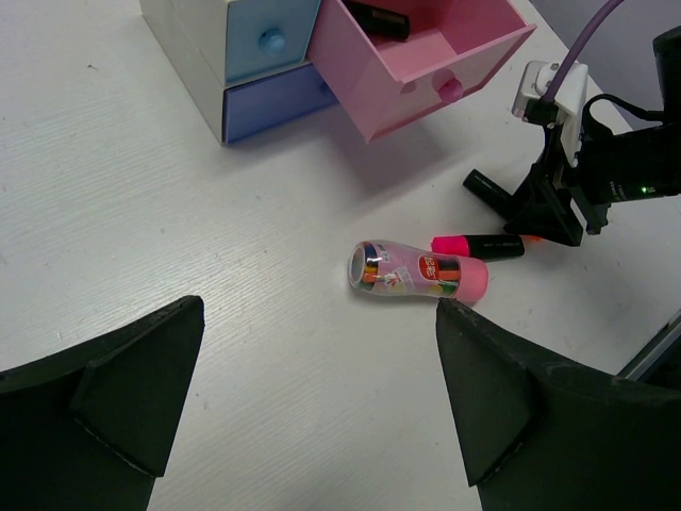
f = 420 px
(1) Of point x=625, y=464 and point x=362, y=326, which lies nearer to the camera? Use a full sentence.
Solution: In this photo, of point x=625, y=464 and point x=362, y=326, the one closer to the camera is point x=625, y=464.
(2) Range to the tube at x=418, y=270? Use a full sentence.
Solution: From the viewpoint of this photo, the tube at x=418, y=270 is 36.6 cm away.
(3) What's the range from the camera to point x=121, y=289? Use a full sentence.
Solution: From the lens, point x=121, y=289 is about 33.7 cm away.
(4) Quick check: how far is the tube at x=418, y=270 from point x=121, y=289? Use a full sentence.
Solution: The estimated distance from point x=121, y=289 to the tube at x=418, y=270 is 24.8 cm.
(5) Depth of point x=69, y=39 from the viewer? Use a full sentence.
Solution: The distance between the camera and point x=69, y=39 comes out to 39.3 cm.
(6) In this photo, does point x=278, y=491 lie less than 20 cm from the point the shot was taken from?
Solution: No
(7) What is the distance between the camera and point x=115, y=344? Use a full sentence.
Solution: Measured from the camera, point x=115, y=344 is 9.7 cm away.
